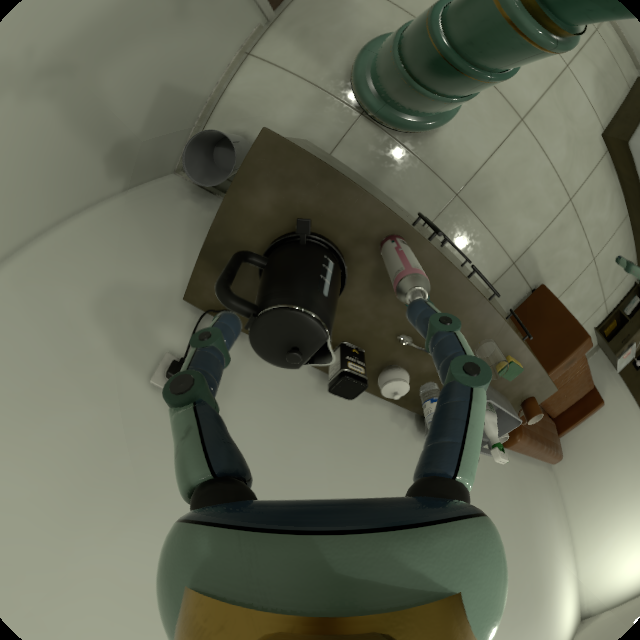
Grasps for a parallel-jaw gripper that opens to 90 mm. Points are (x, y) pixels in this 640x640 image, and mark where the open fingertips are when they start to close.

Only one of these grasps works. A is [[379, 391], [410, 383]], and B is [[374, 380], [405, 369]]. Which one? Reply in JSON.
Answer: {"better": "A", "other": "slips"}

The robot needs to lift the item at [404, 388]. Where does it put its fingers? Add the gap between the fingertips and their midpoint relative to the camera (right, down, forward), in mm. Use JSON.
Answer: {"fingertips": [[378, 389], [411, 383]], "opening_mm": 90, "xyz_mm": [201, 178, 669]}

